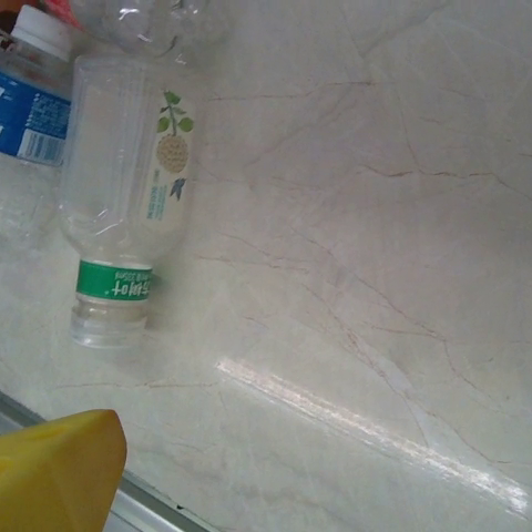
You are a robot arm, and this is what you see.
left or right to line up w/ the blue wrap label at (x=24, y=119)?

I'd say left.

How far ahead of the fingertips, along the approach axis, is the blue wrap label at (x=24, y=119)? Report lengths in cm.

20.7 cm in the pointing direction.

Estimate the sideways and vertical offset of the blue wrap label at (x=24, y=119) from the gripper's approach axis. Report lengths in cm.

You'd move 19.0 cm left and 3.7 cm up.

